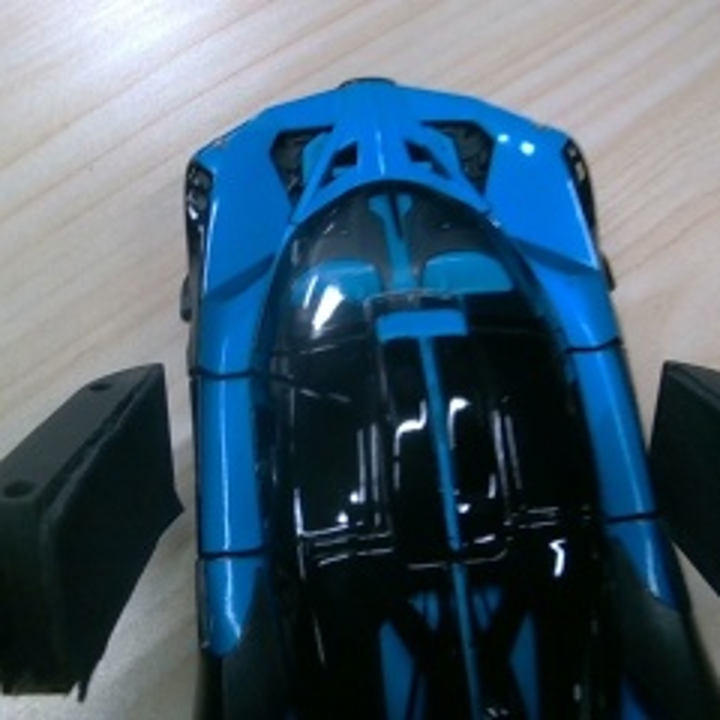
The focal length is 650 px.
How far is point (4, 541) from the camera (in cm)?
6.1
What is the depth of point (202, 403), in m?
0.09
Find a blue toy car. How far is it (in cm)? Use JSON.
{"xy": [439, 577], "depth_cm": 7.4}
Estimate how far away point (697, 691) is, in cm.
6.6
